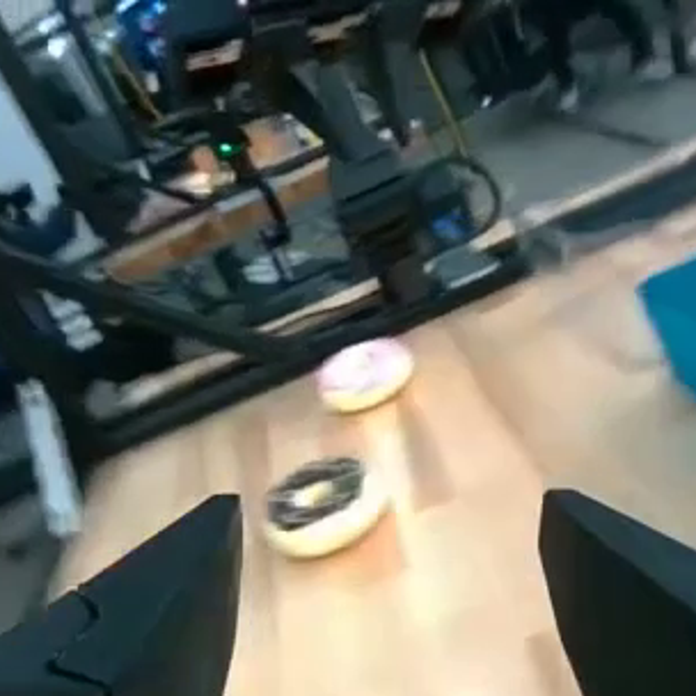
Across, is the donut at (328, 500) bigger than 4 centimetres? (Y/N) Y.
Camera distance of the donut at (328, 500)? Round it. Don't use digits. Forty-eight centimetres.
